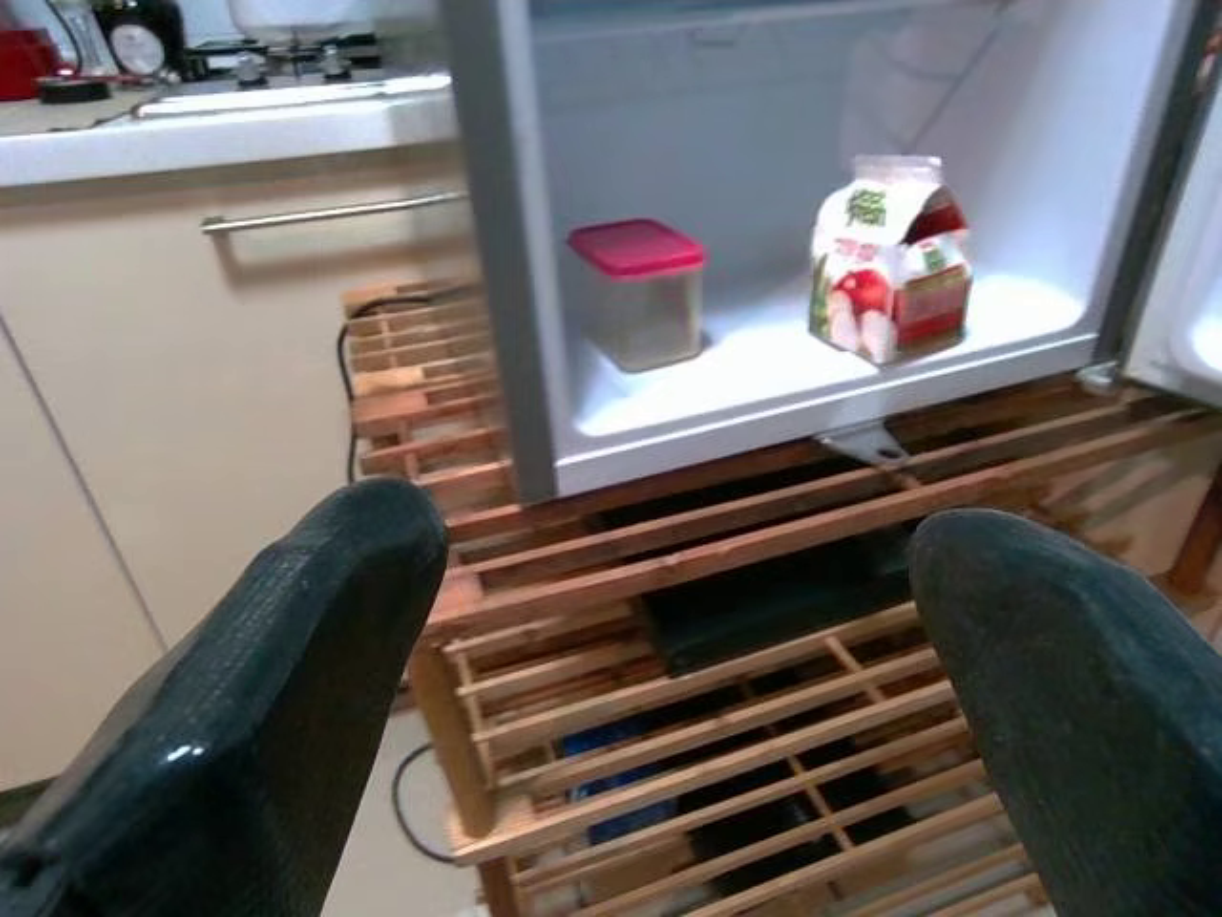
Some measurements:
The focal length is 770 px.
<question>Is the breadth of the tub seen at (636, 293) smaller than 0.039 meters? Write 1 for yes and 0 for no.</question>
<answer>0</answer>
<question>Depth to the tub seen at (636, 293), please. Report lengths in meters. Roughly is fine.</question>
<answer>Along the camera's viewing axis, the tub seen at (636, 293) is 0.43 meters out.</answer>
